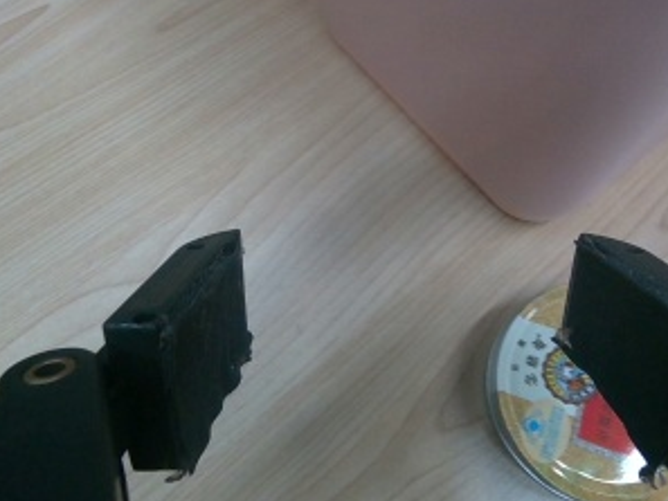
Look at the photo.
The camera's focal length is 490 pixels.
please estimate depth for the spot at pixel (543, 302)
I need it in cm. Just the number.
15.8
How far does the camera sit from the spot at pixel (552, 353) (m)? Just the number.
0.152
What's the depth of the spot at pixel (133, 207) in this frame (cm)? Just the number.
21.4
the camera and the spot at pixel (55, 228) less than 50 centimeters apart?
Yes
